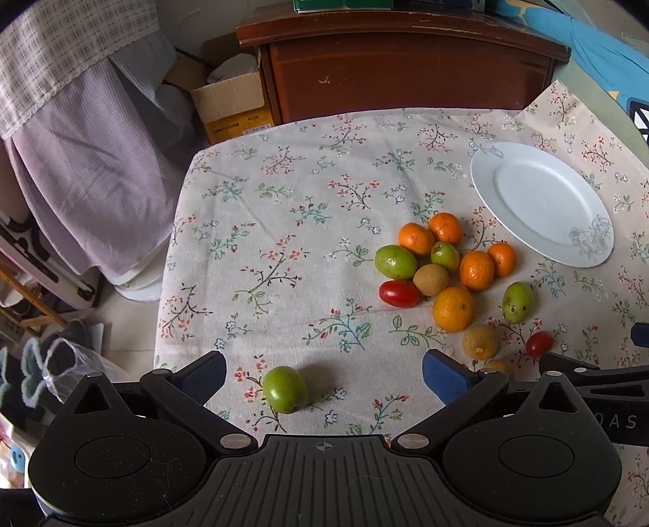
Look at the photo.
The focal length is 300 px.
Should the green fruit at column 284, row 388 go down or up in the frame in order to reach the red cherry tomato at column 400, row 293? Up.
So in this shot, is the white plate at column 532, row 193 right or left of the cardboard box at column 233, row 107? Right.
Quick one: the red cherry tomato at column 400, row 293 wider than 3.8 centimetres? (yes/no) No.
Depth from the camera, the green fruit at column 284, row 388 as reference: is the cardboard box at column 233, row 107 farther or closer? Farther.
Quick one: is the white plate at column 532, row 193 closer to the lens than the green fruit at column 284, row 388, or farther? Farther.
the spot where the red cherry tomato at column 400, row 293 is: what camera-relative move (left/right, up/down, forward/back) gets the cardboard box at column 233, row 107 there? 21.7 centimetres to the right, 31.1 centimetres down and 22.0 centimetres back.
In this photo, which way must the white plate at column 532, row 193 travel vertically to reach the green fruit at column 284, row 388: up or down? Down.
